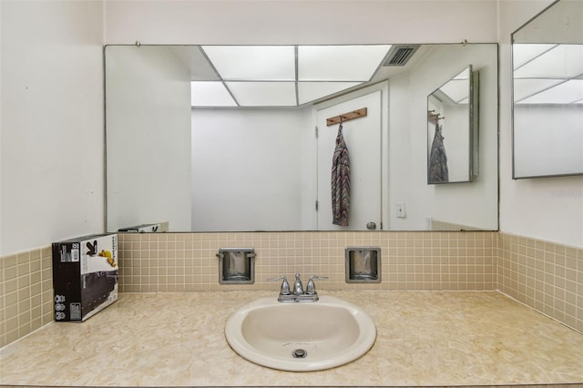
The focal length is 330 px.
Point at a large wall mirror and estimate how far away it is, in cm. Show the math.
Pixel: (288, 137)
Opposite edges: (107, 134), (496, 139)
Apparent span = sqrt((496 - 107)^2 + (139 - 134)^2) = 389 px
True span ≈ 156.3 cm
Distance from the camera = focal length * true span / apparent span = 330 * 156.3 / 389 = 132.6 cm
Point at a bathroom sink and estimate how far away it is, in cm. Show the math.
Pixel: (300, 333)
Opposite edges: (225, 333), (374, 333)
Apparent span = 374 - 225 = 149 px
True span ≈ 51.1 cm
Distance from the camera = focal length * true span / apparent span = 330 * 51.1 / 149 = 113.2 cm
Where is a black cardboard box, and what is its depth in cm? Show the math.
Pixel: (85, 276)
Opposite edges: (70, 320), (97, 234)
Apparent span = sqrt((97 - 70)^2 + (320 - 234)^2) = 90 px
True span ≈ 28.9 cm
Distance from the camera = focal length * true span / apparent span = 330 * 28.9 / 90 = 106.0 cm
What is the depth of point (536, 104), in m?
1.080
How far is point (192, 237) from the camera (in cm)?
130.3
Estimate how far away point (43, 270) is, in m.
1.011
